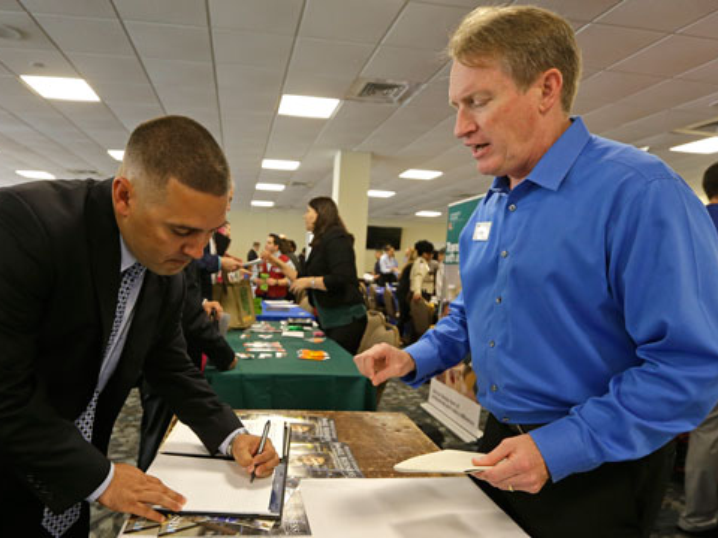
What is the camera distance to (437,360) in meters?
1.06

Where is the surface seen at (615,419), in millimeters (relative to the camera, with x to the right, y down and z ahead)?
(360, 212, 654)

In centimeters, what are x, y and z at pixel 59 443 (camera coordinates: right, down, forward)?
(-52, 30, 72)

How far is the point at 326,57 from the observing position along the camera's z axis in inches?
146

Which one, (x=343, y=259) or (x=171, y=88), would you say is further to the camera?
(x=171, y=88)

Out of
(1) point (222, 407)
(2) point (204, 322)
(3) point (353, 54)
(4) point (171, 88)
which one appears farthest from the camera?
(4) point (171, 88)

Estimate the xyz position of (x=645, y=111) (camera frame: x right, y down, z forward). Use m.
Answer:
(3.02, -1.68, 4.94)

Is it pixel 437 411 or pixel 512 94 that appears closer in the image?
pixel 512 94

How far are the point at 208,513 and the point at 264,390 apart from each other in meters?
1.17

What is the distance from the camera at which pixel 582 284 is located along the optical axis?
74 centimetres

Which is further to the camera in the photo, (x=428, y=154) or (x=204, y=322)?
(x=428, y=154)

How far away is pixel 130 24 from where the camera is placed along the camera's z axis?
3.15 metres

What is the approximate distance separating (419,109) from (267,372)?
3.92m

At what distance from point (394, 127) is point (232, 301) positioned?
3.67 m

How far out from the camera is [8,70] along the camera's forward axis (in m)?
3.99

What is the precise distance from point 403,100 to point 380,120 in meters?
0.66

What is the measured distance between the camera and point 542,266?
2.52ft

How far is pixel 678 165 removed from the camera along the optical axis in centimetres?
738

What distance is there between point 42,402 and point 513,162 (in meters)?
0.95

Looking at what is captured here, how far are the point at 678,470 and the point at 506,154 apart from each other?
10.9 ft

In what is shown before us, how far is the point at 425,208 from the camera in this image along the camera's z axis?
1352 cm

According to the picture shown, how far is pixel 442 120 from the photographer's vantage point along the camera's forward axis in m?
5.31

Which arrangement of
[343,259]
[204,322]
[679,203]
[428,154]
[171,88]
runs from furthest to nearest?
[428,154] > [171,88] > [343,259] > [204,322] > [679,203]
